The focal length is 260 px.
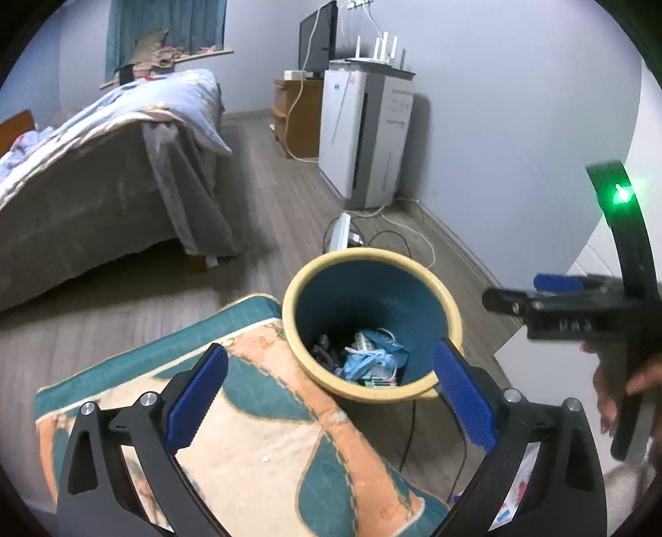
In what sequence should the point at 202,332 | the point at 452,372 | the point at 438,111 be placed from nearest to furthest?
the point at 452,372 < the point at 202,332 < the point at 438,111

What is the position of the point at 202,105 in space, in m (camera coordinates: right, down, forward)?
(-0.386, -0.501, 0.572)

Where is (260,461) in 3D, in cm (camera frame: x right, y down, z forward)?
(-7.8, 20.9, 21.7)

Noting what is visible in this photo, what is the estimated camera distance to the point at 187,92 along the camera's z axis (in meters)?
0.543

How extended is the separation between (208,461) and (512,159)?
2.965ft

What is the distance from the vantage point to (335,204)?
106.2 cm

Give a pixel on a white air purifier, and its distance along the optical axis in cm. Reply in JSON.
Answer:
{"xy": [364, 136], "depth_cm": 82.1}

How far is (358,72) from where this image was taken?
650 mm

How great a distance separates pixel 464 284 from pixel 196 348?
2.584ft

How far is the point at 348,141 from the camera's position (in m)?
0.856

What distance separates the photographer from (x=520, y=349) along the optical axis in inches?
18.98

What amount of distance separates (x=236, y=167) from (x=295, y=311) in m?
1.283

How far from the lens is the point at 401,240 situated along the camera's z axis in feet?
3.003

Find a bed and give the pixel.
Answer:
(103, 186)

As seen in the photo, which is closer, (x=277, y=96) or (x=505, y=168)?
(x=505, y=168)

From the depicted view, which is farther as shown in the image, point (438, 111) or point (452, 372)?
point (438, 111)

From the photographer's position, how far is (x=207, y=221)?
24.41 inches

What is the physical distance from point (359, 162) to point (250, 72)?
2430mm

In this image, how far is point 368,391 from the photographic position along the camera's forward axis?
261 mm
